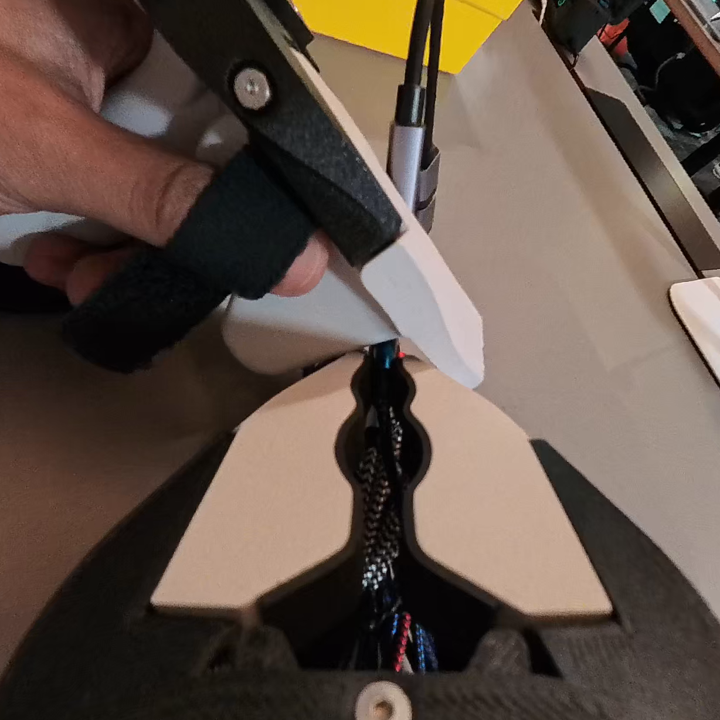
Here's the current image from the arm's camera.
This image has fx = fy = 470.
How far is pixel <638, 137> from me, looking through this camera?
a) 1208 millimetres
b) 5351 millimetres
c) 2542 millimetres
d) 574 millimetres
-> d
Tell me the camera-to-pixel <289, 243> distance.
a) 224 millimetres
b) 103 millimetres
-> b
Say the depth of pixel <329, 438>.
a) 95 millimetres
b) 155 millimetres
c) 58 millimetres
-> a
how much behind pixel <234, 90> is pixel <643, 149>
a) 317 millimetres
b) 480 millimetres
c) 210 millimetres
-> b
